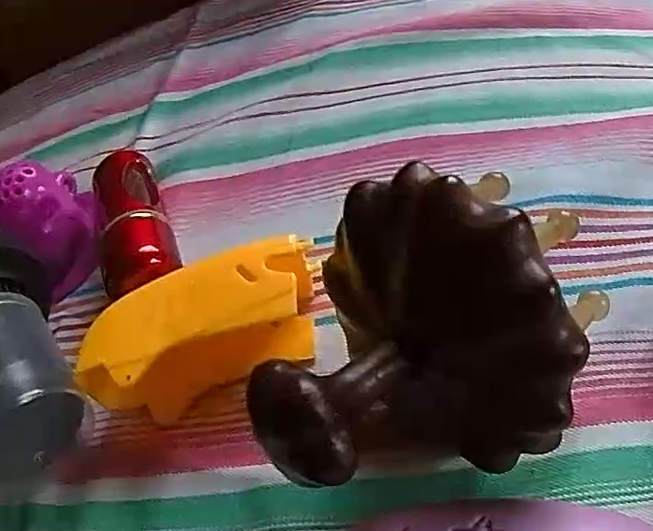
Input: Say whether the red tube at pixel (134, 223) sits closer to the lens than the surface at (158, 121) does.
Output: yes
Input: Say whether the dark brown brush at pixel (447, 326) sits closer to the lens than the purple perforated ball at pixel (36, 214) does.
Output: yes
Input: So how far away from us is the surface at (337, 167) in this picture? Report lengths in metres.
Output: roughly 0.196 metres
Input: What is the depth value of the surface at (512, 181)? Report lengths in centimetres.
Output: roughly 17.2 centimetres
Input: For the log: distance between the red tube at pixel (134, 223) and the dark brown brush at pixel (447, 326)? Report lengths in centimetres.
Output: roughly 11.8 centimetres
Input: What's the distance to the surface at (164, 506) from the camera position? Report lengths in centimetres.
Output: roughly 13.9 centimetres
